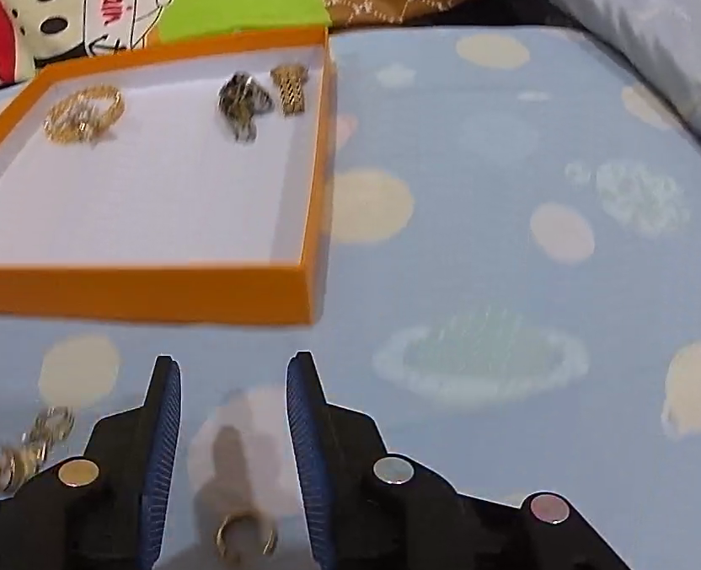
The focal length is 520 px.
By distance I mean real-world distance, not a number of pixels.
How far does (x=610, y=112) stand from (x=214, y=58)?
0.826ft

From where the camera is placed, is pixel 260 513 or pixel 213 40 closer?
pixel 260 513

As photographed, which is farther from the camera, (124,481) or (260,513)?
(260,513)

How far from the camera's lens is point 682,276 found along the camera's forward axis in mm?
190

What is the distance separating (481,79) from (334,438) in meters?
0.267

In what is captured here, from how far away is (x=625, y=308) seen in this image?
18.4 centimetres

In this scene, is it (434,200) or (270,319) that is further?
(434,200)

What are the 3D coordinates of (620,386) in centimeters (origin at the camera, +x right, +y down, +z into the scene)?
(9.6, 3.6, 16.4)

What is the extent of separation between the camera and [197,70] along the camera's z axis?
1.040 feet

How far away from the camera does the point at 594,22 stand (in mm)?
315

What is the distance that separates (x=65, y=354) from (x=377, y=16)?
375 mm

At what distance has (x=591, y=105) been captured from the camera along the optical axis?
10.66 inches

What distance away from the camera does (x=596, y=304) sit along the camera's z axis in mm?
186

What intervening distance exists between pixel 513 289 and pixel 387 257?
0.171 ft

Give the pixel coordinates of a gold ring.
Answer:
(245, 535)

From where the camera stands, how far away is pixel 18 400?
0.559 feet

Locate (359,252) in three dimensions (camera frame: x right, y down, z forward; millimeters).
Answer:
(4, -13, 211)

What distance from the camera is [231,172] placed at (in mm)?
253
